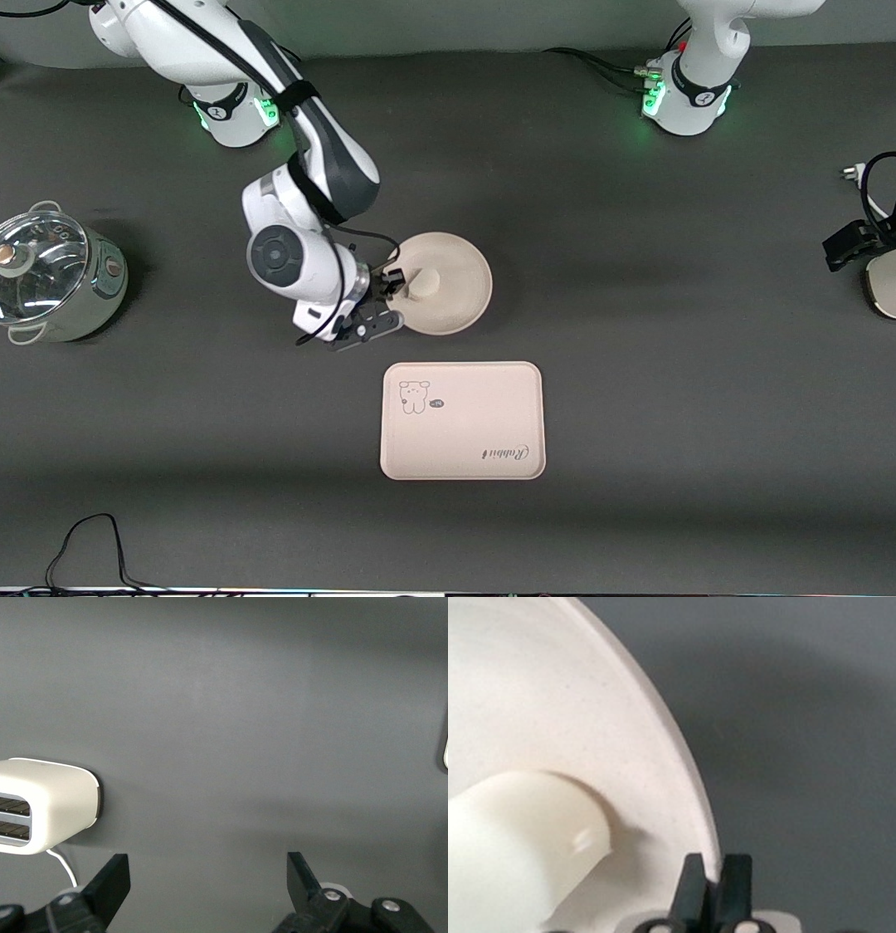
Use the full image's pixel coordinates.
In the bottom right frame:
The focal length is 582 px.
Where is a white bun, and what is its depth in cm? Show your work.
Position in the image: (485, 870)
Opposite edges: (460, 795), (538, 926)
Span in the image = √((538 - 460)² + (926 - 795)²) = 152 px
Actual span ≈ 4.4 cm
Distance = focal length · actual span / span in the image = 582 · 4.4 / 152 = 16.8 cm
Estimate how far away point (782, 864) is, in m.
0.336
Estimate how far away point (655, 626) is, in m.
0.316
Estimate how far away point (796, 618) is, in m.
0.295
